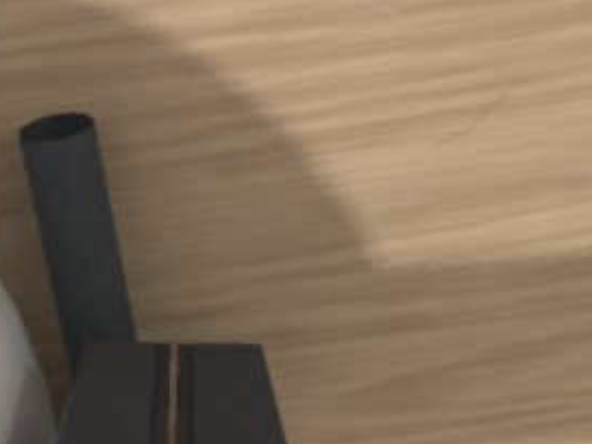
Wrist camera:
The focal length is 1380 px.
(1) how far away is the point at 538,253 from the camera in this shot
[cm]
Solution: That's 13.3 cm.
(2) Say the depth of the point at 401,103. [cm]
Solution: That's 12.5 cm.
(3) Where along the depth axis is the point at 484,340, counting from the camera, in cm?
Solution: The depth is 13.6 cm.
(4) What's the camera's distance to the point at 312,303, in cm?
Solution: Depth: 13.3 cm.
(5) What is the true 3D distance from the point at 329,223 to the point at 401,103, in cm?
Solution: Around 1.3 cm.
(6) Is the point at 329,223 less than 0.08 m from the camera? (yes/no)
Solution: No
